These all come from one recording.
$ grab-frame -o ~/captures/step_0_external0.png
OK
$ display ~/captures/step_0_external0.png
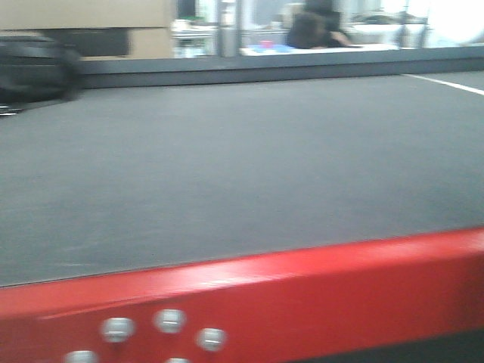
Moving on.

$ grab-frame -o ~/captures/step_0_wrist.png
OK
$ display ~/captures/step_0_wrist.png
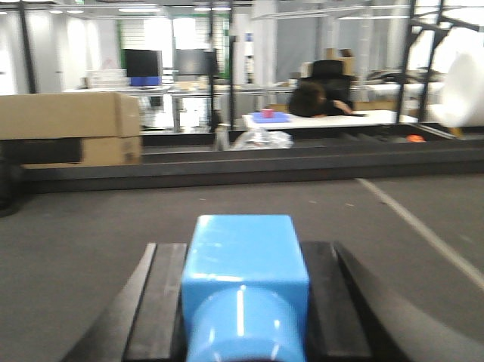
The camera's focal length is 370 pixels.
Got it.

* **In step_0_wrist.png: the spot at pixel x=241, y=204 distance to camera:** 98 cm.
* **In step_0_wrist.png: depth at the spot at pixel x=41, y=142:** 107 cm.
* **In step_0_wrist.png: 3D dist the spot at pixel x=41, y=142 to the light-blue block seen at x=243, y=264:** 114 cm.
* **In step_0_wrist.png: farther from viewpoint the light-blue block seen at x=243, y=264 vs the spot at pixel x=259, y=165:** The spot at pixel x=259, y=165.
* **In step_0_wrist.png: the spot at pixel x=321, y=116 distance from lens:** 235 cm.
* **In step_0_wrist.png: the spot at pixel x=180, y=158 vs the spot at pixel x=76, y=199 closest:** The spot at pixel x=76, y=199.
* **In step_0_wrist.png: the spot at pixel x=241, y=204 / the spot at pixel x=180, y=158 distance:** 41 cm.
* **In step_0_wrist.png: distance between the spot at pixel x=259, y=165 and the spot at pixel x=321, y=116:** 136 cm.
